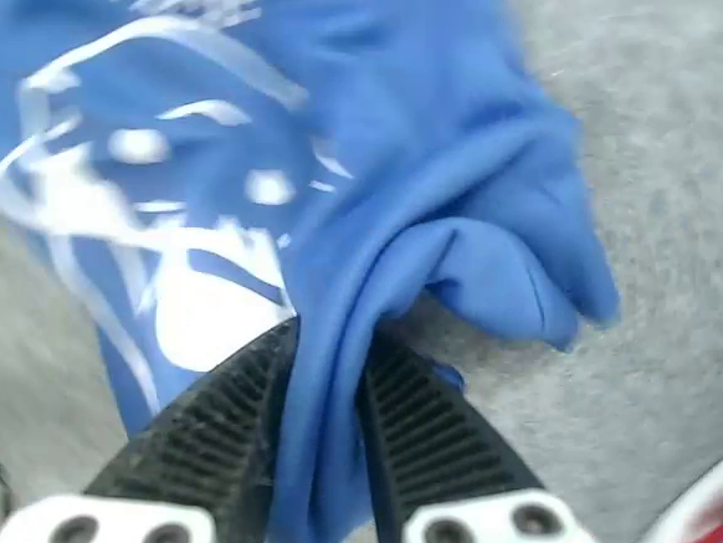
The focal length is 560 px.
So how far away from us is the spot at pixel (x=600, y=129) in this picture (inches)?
7.4 in
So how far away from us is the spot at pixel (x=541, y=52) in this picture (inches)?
7.1 in
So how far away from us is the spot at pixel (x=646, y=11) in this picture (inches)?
6.9 in
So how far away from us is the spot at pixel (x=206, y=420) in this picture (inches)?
3.8 in
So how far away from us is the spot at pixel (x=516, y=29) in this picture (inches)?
7.0 in
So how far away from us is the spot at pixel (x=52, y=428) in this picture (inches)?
9.2 in
